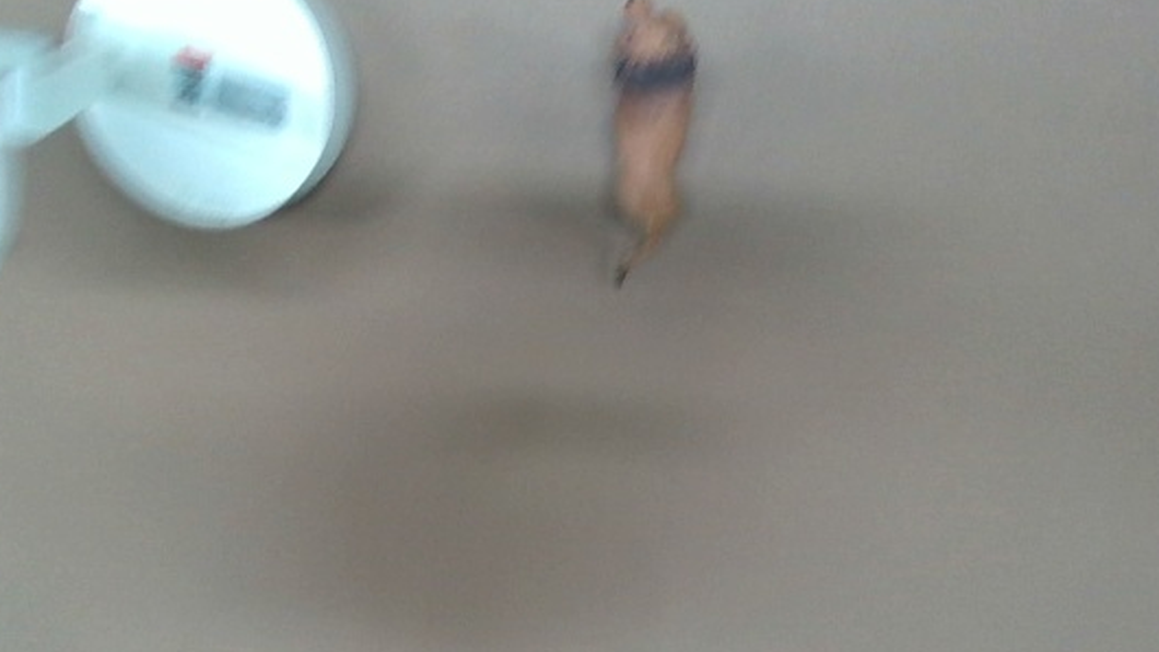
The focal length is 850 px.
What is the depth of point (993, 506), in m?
0.461
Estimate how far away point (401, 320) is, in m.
0.446
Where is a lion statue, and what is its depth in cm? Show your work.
Location: (652, 106)
Opposite edges: (612, 135), (687, 137)
Span in pixels = √((687 - 612)² + (137 - 135)²) = 75 px
True span ≈ 3.1 cm
Depth = focal length · true span / span in pixels = 850 · 3.1 / 75 = 35.1 cm
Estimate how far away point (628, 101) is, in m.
0.344
